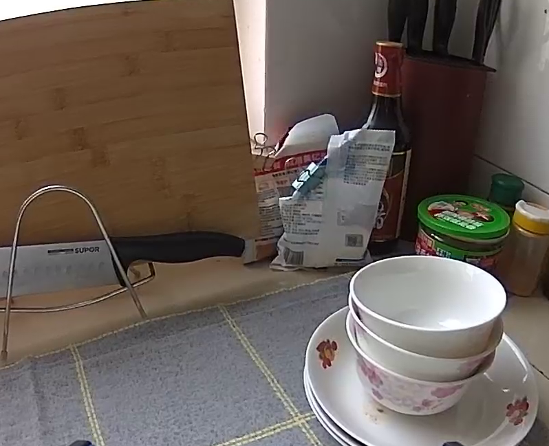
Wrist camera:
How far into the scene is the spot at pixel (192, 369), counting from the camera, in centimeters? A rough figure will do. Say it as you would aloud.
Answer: Thirty-nine centimetres
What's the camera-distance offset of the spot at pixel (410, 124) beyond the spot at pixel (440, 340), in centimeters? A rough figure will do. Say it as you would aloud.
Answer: Twenty-nine centimetres
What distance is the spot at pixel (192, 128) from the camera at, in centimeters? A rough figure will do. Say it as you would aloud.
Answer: Forty-seven centimetres
